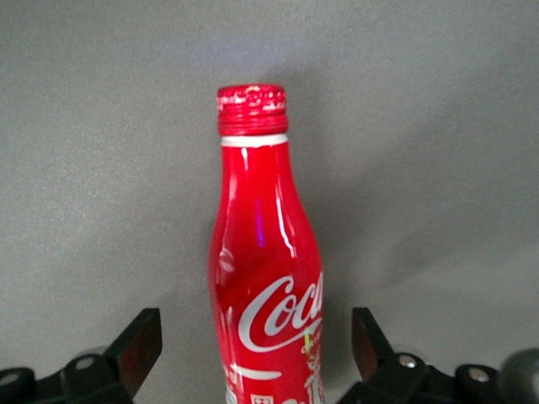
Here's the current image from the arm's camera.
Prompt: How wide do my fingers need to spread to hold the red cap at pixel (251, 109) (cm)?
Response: 1.8 cm or so.

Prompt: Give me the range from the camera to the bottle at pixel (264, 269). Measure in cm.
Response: 11.9 cm.

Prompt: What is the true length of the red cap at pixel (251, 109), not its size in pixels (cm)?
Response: Roughly 2.5 cm at its longest.

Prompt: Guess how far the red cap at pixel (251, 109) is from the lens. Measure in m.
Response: Close to 0.113 m.

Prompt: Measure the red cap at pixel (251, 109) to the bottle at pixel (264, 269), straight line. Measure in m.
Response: About 0.058 m, straight-line.

